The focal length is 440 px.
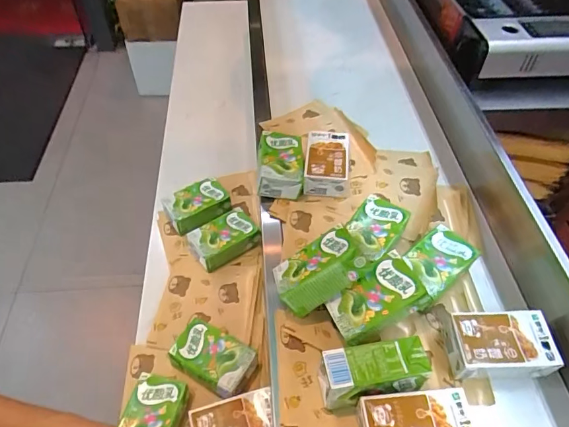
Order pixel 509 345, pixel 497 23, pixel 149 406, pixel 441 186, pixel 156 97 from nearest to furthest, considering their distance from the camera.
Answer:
1. pixel 509 345
2. pixel 149 406
3. pixel 441 186
4. pixel 497 23
5. pixel 156 97

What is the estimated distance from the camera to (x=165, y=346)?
651 millimetres

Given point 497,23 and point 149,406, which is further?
point 497,23

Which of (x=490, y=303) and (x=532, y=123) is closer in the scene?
(x=490, y=303)

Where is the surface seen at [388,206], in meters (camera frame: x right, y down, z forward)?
(0.148, -0.010, 0.632)

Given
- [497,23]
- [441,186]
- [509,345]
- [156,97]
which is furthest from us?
[156,97]

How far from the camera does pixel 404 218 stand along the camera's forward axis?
618mm

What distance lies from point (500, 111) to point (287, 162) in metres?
0.427

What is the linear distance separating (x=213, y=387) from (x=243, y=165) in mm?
537

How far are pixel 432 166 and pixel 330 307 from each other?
0.336m

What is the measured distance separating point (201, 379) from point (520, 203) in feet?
1.683

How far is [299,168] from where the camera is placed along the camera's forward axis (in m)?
0.673

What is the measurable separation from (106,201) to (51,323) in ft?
1.707

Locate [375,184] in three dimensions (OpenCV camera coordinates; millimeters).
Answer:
(146, -46, 713)

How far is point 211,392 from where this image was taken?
59.3 centimetres

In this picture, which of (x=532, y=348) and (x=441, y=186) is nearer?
(x=532, y=348)

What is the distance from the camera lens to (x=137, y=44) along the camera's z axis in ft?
7.268

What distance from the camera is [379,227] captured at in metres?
0.601

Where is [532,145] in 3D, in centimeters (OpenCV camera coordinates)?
(55.9, -15.2, 101.1)

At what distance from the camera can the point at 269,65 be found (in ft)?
3.153

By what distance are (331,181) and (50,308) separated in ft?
4.599

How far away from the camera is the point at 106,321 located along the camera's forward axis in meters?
1.601

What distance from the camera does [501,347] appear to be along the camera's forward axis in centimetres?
49.4
